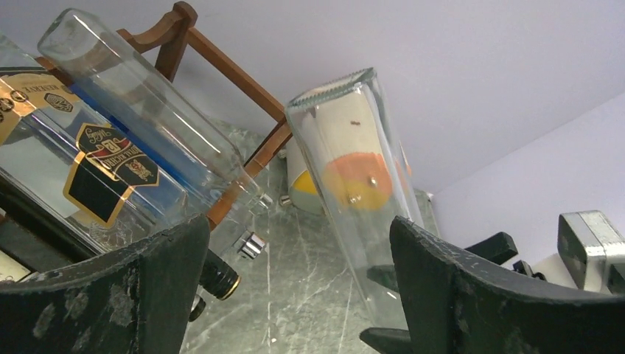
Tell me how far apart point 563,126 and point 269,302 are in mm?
866

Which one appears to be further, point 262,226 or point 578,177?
point 578,177

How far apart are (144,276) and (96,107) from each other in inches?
11.36

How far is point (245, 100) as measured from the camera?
687mm

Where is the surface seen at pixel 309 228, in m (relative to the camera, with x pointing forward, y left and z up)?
(0.715, 0.004, -0.112)

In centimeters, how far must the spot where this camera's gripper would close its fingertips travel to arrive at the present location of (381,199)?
7.0

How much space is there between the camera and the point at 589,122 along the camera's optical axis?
784 millimetres

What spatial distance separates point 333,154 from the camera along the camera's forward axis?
0.624ft

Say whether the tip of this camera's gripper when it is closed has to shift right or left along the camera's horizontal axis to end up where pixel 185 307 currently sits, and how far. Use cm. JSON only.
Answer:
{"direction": "left", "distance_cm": 4.1}

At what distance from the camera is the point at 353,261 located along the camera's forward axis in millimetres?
221

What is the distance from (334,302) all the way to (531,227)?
57.7cm

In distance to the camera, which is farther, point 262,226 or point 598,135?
point 598,135

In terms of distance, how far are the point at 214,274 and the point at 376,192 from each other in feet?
0.559

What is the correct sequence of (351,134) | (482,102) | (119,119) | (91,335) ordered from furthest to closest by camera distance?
1. (482,102)
2. (119,119)
3. (351,134)
4. (91,335)

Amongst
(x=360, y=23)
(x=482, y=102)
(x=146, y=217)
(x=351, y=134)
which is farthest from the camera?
(x=482, y=102)

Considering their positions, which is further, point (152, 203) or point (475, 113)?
point (475, 113)

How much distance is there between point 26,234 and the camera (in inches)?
11.94

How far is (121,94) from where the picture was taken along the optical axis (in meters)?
0.298

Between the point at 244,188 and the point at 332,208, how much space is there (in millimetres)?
164

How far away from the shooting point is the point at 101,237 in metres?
0.244

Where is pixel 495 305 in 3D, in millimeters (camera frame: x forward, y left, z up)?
(65, -38, -26)

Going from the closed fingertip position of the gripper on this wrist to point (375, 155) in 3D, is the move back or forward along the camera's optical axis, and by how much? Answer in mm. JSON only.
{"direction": "forward", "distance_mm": 37}

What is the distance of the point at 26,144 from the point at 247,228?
0.794 feet

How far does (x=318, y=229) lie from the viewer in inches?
28.59

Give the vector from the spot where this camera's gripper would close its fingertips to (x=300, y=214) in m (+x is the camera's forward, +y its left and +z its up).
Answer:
(0.571, 0.019, -0.062)

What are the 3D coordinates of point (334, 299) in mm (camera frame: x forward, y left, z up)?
(660, -49, -251)

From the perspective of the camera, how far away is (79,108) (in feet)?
0.824
